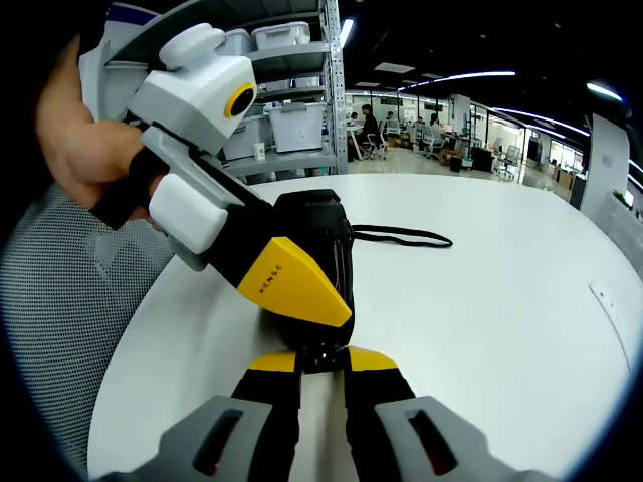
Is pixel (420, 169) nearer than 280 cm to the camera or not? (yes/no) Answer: No
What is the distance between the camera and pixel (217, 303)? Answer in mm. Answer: 166 mm
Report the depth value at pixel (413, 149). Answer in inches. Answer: 188.2 in
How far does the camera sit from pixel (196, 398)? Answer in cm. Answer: 9.3 cm
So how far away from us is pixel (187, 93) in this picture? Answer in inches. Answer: 2.7 in
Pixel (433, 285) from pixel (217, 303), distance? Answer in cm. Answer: 19.2 cm
